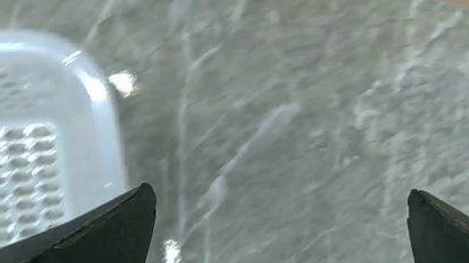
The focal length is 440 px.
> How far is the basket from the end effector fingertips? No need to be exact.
~235 mm
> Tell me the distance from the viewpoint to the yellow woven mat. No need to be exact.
No yellow woven mat visible
